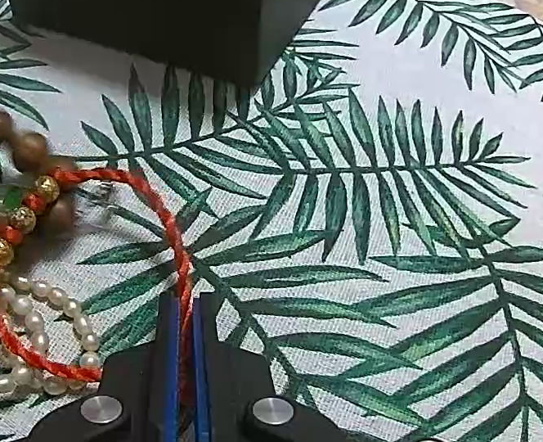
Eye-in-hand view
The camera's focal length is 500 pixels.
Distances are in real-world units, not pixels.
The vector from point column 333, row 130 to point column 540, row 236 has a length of 85 mm.
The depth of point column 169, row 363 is 92 mm.
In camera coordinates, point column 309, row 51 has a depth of 206 mm.
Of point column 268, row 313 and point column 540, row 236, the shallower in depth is point column 268, row 313.
